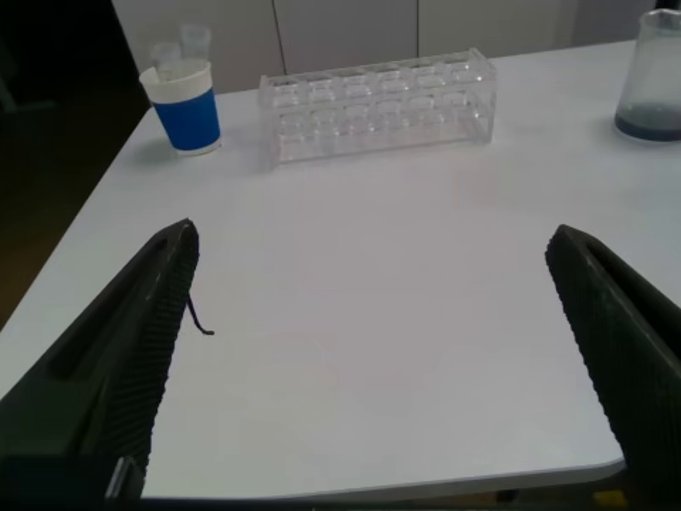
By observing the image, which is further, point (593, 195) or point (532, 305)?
point (593, 195)

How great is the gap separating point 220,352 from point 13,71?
3.659 meters

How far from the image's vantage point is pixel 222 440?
0.266m

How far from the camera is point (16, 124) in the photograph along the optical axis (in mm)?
2746

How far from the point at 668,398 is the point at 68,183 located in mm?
2481

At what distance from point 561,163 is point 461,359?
0.256m

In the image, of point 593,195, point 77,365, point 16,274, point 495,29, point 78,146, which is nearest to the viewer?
point 77,365

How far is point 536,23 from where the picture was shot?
1.101 meters

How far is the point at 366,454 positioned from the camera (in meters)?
0.252

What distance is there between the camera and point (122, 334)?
82 millimetres

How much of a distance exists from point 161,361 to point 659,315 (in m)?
0.097

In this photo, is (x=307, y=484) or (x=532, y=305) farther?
(x=532, y=305)

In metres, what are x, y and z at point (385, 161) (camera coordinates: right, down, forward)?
(0.046, -0.098, 0.479)

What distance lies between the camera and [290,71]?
4.514 ft

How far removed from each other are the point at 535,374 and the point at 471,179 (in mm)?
215

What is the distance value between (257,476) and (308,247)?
0.189 m

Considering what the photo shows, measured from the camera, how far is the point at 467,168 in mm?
454

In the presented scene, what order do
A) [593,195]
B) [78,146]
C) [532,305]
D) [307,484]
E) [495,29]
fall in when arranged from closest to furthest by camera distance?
[307,484], [532,305], [593,195], [495,29], [78,146]

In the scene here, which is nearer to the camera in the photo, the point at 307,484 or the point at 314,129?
the point at 307,484

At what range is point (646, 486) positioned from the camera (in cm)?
8.0

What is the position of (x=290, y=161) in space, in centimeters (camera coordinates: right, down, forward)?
(-5.5, -10.3, 50.0)

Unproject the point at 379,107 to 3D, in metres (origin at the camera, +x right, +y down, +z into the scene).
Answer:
(0.039, -0.151, 0.466)

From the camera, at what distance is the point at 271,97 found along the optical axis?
48.2 centimetres
